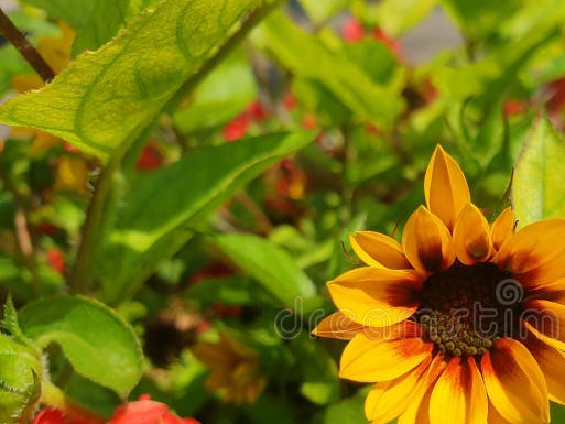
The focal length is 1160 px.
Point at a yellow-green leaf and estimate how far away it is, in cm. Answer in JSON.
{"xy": [547, 177], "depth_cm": 34.8}
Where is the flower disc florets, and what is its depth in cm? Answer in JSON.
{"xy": [469, 308], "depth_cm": 33.3}
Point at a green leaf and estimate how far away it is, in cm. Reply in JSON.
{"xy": [182, 206], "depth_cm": 38.4}
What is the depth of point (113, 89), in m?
0.318
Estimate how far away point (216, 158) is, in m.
0.388
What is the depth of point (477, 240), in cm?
31.2
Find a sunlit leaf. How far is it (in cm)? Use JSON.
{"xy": [87, 339], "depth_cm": 33.6}
